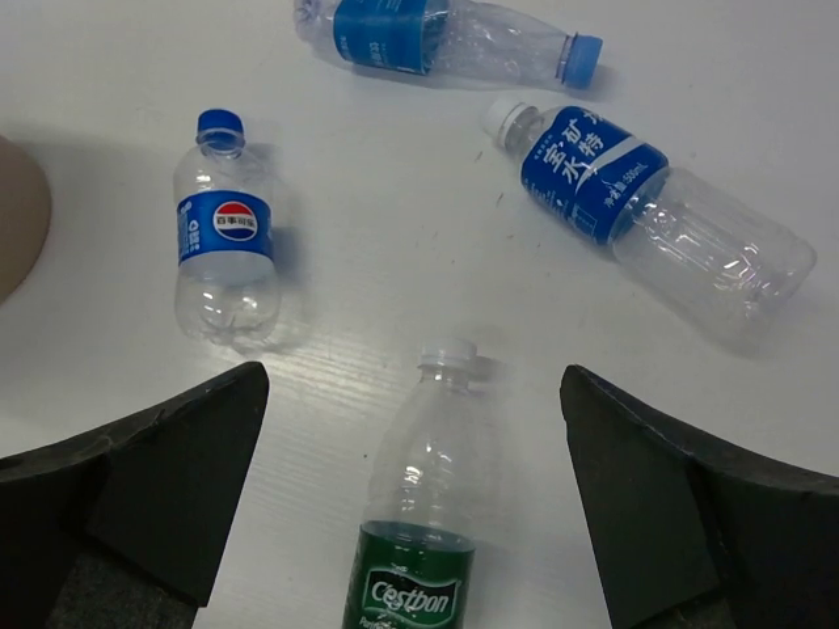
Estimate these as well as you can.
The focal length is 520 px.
Question: In a selfie-style mirrored version of this photo, is the cap at <586, 46> on the right side?
Answer: no

Question: If the green-label bottle at <409, 583> slid steadily leftward across the picture while the cap at <586, 46> stayed put, would their side-to-side gap shrink at first?
Answer: no

